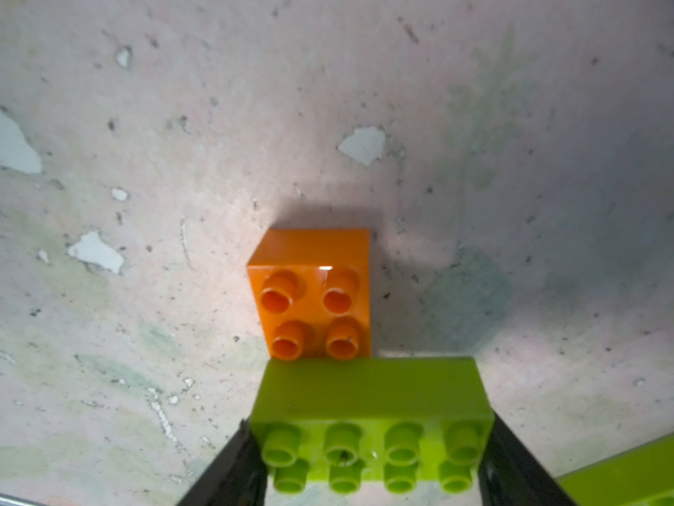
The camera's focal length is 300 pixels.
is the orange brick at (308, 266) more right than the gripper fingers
No.
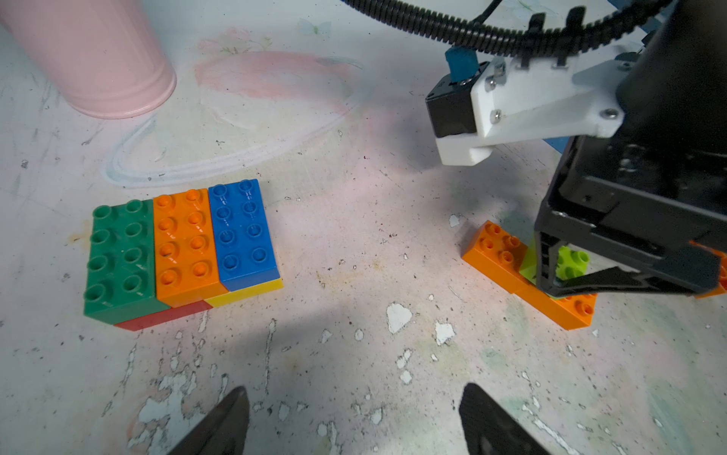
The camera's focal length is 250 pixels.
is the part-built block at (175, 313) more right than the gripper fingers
No.
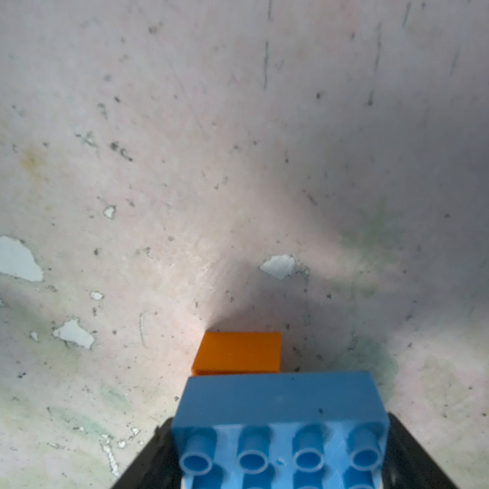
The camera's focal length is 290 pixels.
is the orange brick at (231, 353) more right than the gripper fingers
No.
